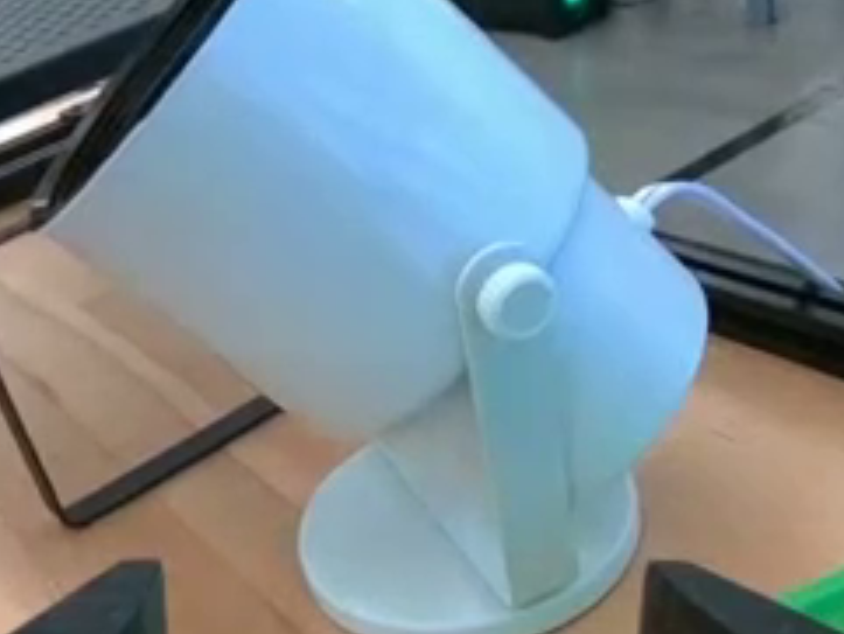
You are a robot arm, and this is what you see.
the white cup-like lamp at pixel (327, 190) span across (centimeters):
9.8
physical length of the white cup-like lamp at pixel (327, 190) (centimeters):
19.8
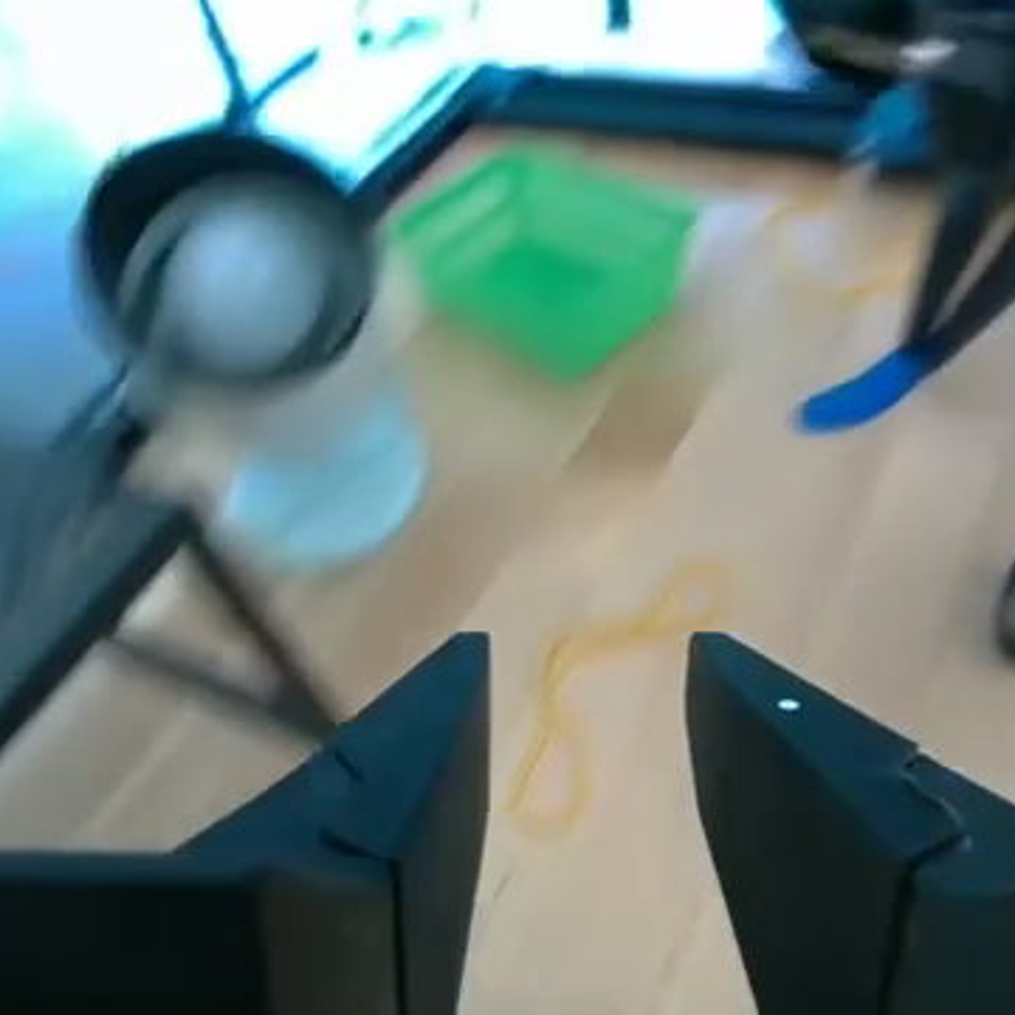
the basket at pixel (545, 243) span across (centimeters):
16.6
